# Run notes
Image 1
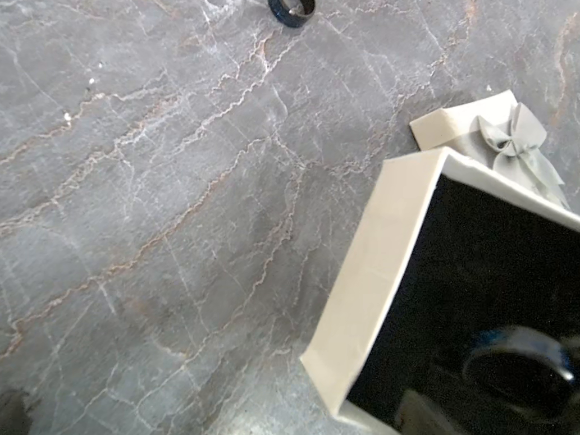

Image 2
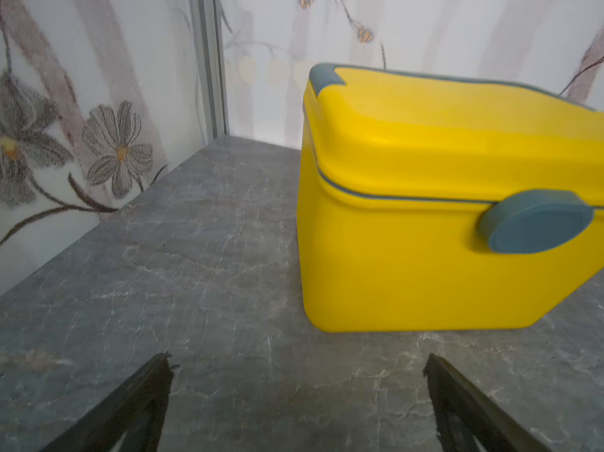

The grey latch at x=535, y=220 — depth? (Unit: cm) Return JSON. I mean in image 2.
{"value_cm": 11.7}
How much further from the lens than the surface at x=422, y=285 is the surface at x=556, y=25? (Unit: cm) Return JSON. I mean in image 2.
{"value_cm": 15.6}
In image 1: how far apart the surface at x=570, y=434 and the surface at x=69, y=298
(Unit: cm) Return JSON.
{"value_cm": 12.5}
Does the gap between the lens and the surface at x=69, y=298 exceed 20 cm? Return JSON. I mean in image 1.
{"value": false}
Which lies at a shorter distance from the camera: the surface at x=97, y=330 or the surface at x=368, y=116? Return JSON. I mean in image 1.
{"value": "surface at x=97, y=330"}
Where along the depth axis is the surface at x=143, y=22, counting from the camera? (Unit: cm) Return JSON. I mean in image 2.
{"value_cm": 30.9}
